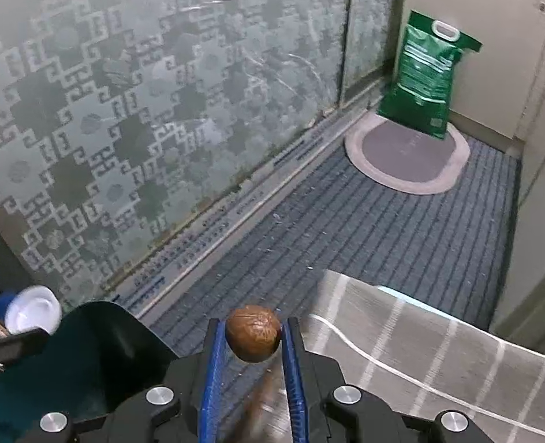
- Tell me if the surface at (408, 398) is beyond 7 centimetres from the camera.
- Yes.
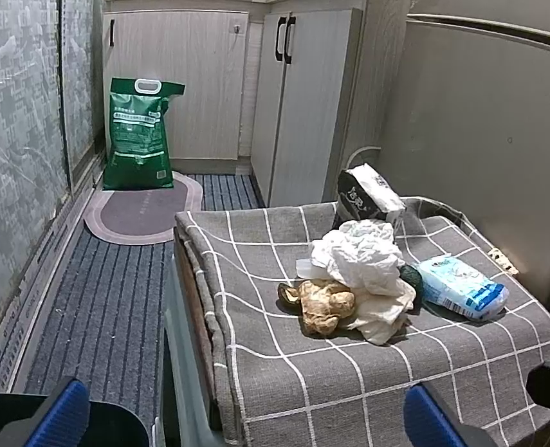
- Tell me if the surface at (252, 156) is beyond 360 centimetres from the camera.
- No.
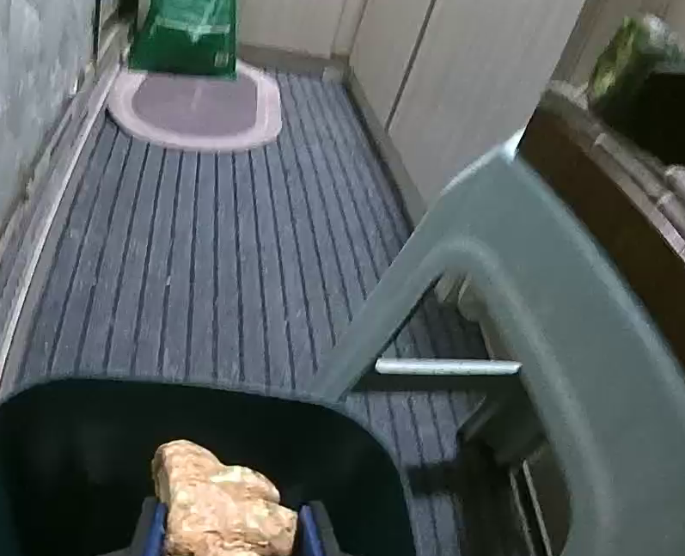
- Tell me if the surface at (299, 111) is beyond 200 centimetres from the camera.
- No.
